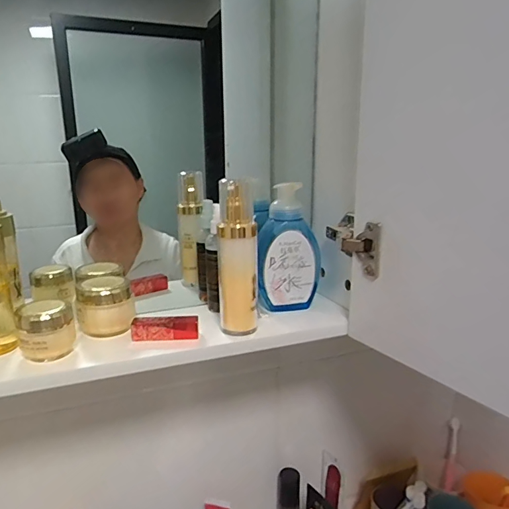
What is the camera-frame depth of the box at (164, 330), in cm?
50.2
